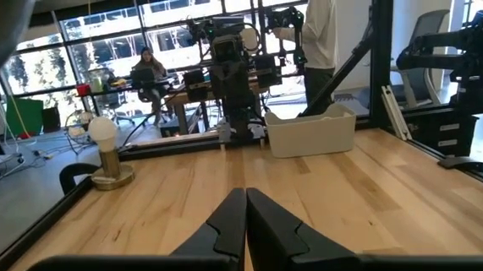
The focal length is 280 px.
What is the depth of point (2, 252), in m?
0.413
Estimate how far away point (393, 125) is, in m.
0.650
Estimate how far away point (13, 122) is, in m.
4.441
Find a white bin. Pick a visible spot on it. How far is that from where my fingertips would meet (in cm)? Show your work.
Where the fingertips would meet: pixel (246, 202), depth ≈ 11.0 cm
White bin: pixel (319, 134), depth ≈ 59.7 cm
Ahead = object depth − fingertip depth = 59.7 − 11.0 = 48.7 cm
Right of the fingertips ≈ 20.4 cm
Down from the fingertips ≈ -6.3 cm
Straight-line distance = √(ahead² + right² + down²) = √(48.7² + 20.4² + (-6.3)²) = 53.2 cm
